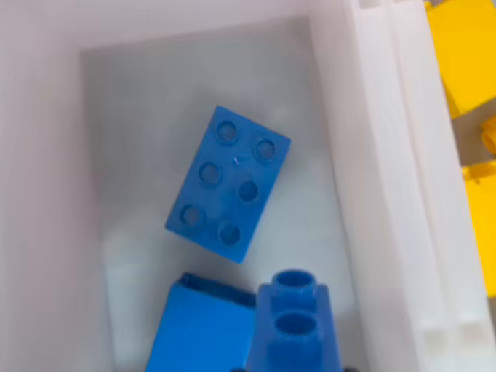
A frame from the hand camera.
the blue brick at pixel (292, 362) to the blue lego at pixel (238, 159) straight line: 10.8 cm
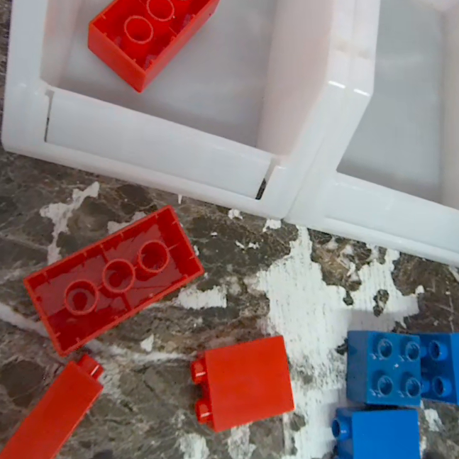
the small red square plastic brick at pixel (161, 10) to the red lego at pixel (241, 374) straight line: 16.5 cm
